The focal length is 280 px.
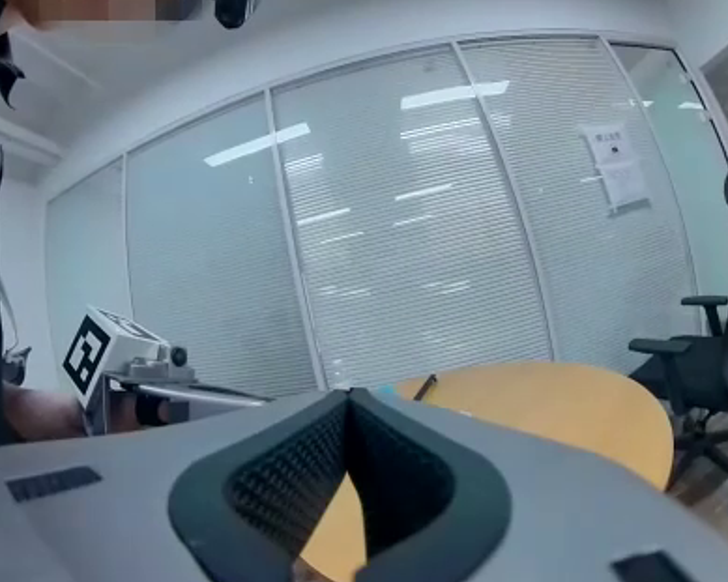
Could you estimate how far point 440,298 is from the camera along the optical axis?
1270mm

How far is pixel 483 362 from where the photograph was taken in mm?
1250

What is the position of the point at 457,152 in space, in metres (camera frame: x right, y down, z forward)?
(0.466, -0.669, 1.245)

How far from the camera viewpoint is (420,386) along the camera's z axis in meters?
1.130

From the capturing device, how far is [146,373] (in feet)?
0.673

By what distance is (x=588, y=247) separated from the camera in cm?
118.2

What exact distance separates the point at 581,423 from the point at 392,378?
32.96 inches

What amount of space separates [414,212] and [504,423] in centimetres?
94.2

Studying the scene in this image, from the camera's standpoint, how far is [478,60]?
1.208 meters

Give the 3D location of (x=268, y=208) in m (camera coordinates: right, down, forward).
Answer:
(-0.485, -0.412, 1.343)

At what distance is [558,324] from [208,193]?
75.69 inches

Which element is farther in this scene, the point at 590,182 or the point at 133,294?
the point at 133,294

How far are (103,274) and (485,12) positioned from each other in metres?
2.994

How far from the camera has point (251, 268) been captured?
1.355 meters

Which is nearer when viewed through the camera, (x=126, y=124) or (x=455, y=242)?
(x=455, y=242)

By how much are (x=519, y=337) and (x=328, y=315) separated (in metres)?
0.898

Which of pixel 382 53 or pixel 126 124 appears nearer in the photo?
pixel 382 53

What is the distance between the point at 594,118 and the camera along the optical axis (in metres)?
1.147

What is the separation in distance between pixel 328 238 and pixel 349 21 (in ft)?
4.518

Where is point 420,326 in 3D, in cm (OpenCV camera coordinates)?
(25.5, 16.4, 128.1)

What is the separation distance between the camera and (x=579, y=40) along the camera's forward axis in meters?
1.124
